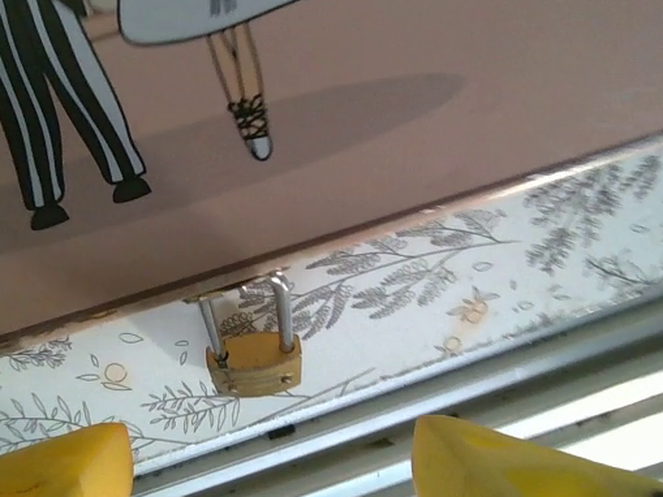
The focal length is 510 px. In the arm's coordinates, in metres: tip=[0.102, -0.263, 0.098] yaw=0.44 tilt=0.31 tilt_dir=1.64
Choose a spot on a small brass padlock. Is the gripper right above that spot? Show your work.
Small brass padlock: pixel (255, 363)
Where the gripper would land: (241, 319)
Gap right in the image ≈ 0.003 m
Gap up in the image ≈ -0.009 m
Image right, in the arm's axes = (cos(yaw), sin(yaw)) = (cos(0.44), sin(0.44)) = (0.905, 0.426)
Image up, in the arm's axes = (-sin(yaw), cos(yaw)) = (-0.426, 0.905)
Move = gap right · image right + gap up · image up = 0.003 · (0.905, 0.426) + (-0.009) · (-0.426, 0.905) = (0.007, -0.007) m
Target = tip + move = (0.102, -0.263) + (0.007, -0.007) = (0.109, -0.270) m
Length of the move = √(0.007² + (-0.007)²) = 0.010 m
Lined up (within 0.02 m)? 0.010 < 0.02, so yes
